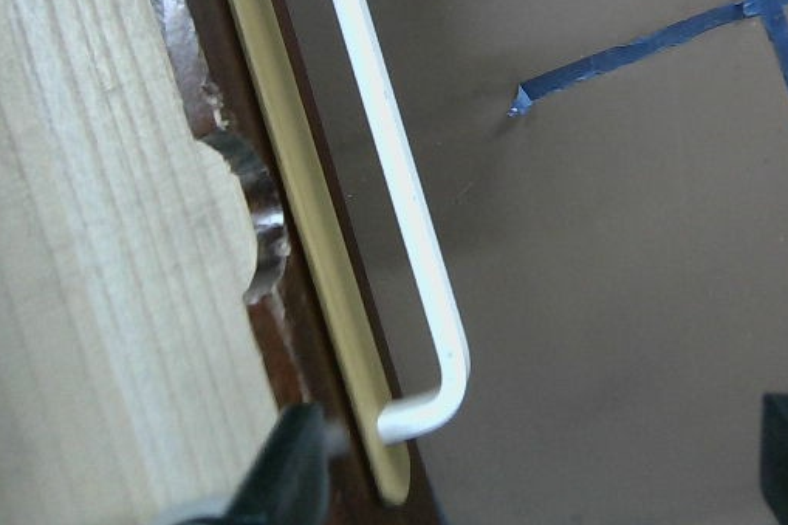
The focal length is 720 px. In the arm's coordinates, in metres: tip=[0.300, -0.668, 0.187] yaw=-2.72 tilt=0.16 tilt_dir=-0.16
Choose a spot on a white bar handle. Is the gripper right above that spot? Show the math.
White bar handle: pixel (411, 417)
Spot straight below the gripper: (566, 269)
Gap right in the picture: about -0.040 m
Gap up in the picture: about -0.017 m
Picture right, in the arm's axes = (cos(yaw), sin(yaw)) = (cos(-2.72), sin(-2.72)) = (-0.912, -0.409)
Picture up, in the arm's axes = (-sin(yaw), cos(yaw)) = (0.409, -0.912)
Move = gap right * picture right + gap up * picture up = -0.040 * (-0.912, -0.409) + (-0.017) * (0.409, -0.912) = (0.030, 0.032) m
Target = tip + move = (0.300, -0.668) + (0.030, 0.032) = (0.330, -0.636) m
Distance to move = sqrt(0.030^2 + 0.032^2) = 0.044 m
Lined up (within 0.02 m)? 0.044 >= 0.02, so no
